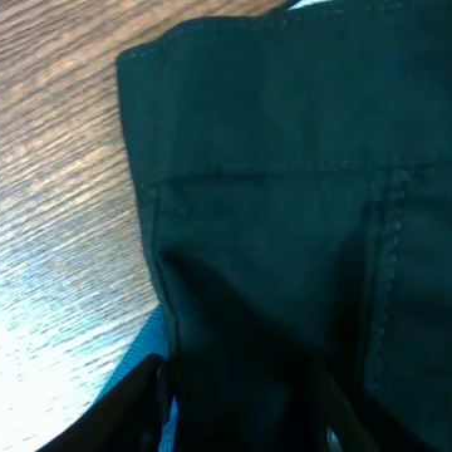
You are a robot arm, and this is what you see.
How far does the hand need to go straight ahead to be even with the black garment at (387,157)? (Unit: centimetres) Something like 2.0 centimetres.
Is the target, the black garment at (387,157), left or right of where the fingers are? From what I can see, right.
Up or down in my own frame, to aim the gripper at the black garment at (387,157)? Go up.
